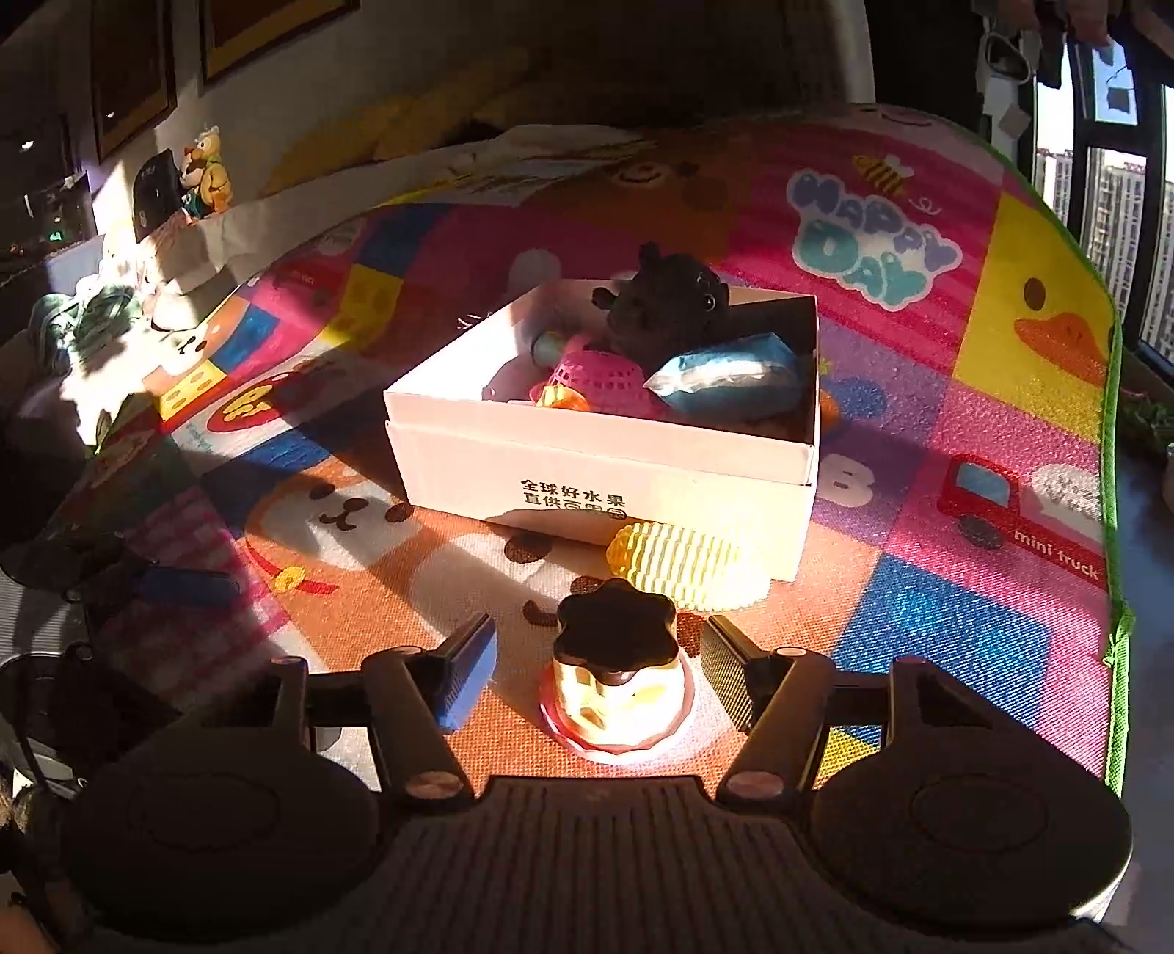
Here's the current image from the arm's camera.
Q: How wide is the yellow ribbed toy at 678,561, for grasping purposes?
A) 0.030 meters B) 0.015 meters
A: A) 0.030 meters
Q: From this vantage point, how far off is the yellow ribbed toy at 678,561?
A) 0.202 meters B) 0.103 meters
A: A) 0.202 meters
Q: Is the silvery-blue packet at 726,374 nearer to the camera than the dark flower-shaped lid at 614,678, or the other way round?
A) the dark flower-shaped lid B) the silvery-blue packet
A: A) the dark flower-shaped lid
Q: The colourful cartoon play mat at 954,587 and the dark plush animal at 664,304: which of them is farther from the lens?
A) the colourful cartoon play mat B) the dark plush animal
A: B) the dark plush animal
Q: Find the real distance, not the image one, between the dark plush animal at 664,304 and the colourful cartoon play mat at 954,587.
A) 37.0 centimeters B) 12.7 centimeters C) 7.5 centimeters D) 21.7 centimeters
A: D) 21.7 centimeters
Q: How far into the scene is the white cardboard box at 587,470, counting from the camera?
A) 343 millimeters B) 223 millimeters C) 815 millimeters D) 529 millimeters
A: B) 223 millimeters
